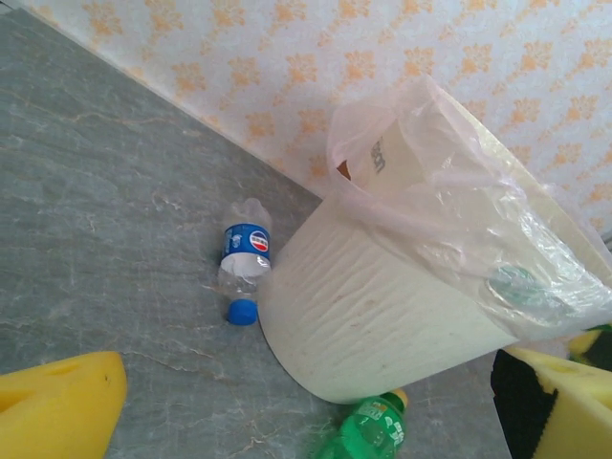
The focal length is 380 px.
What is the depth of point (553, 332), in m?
0.295
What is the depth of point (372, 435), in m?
0.371
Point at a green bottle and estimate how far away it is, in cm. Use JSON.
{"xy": [370, 434], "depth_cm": 37.2}
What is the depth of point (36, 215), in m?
0.354
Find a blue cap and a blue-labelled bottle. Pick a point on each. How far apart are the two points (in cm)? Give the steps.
Blue cap: at (243, 310), depth ≈ 40.0 cm
Blue-labelled bottle: at (247, 222), depth ≈ 45.5 cm
Gap in the image plane ≈ 9.5 cm
Depth gap = 45.5 − 40.0 = 5.5 cm
Straight-line distance = √(gap in the image plane² + depth gap²) = √(9.5² + 5.5²) = 11.0 cm
